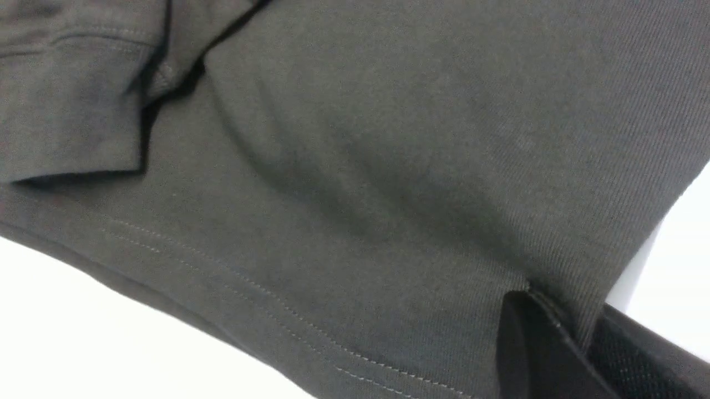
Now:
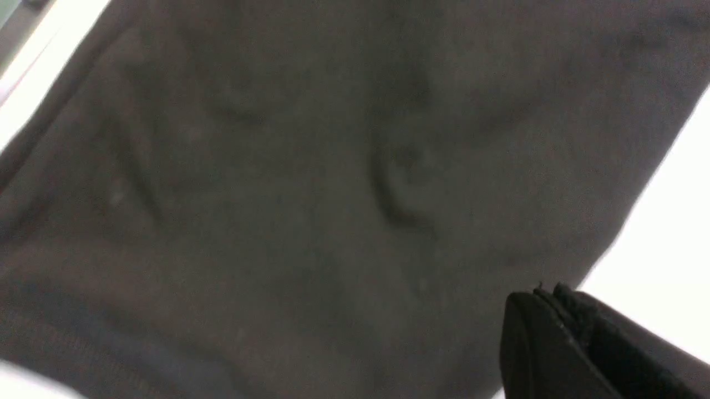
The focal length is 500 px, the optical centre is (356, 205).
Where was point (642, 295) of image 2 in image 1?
out of view
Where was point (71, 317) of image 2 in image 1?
out of view
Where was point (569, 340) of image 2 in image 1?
on the gripper
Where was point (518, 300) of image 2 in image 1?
on the gripper
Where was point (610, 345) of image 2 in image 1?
on the gripper
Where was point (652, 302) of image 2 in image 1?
out of view
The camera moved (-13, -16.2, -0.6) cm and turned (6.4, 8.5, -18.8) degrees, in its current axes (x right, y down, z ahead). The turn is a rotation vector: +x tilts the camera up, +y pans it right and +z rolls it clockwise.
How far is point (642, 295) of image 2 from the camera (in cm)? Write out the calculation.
In image 1: out of view, so can't triangulate
Estimated depth ≈ 21.3 cm
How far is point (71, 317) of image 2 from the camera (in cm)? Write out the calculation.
In image 1: out of view, so can't triangulate
Estimated depth ≈ 22.7 cm
